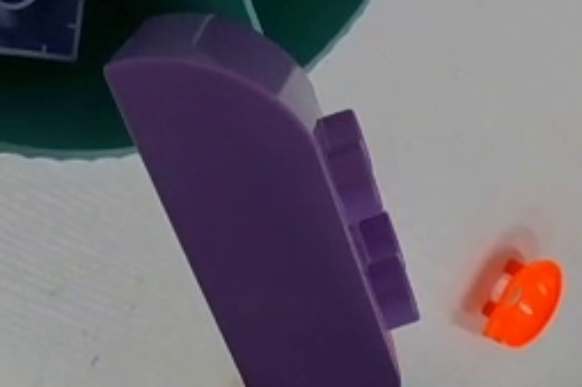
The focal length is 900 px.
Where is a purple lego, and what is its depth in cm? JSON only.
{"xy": [282, 227], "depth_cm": 10.8}
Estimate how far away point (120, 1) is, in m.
0.21
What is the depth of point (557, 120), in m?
0.43
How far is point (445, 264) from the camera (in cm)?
41.2
